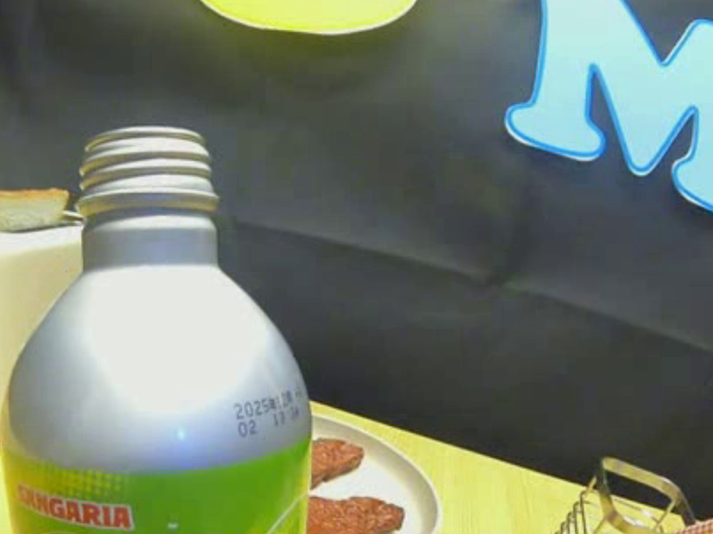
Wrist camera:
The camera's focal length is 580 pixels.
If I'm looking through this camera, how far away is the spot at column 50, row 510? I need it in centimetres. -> Looks like 7.7 cm.
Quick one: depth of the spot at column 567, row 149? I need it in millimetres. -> It's 590 mm away.
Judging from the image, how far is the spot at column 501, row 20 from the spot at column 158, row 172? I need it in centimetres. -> That's roughly 61.7 cm.
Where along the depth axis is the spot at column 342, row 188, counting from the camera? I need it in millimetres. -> The camera is 636 mm from the spot at column 342, row 188.
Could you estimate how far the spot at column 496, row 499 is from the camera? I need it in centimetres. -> I'd estimate 43.2 cm.
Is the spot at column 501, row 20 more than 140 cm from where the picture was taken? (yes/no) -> no
